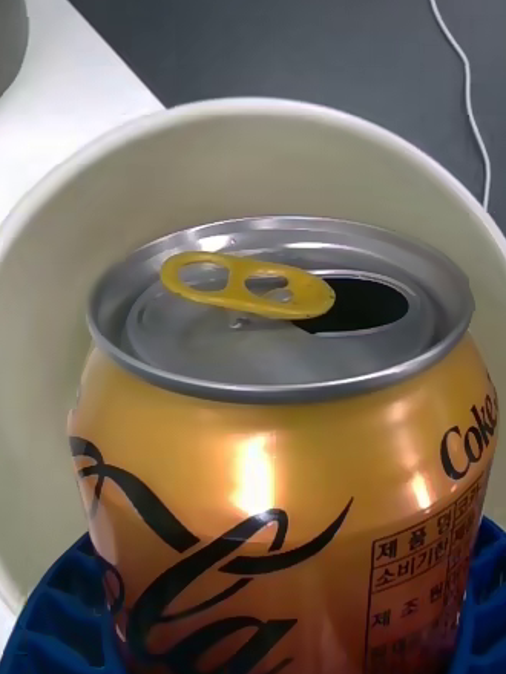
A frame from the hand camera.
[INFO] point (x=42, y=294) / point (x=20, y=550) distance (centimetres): 9.3
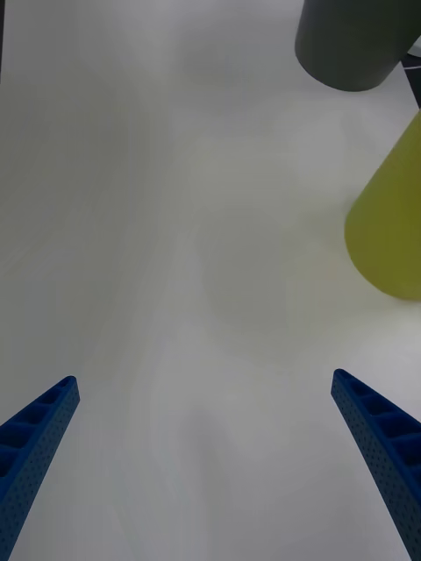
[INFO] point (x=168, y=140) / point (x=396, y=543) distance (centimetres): 50.9
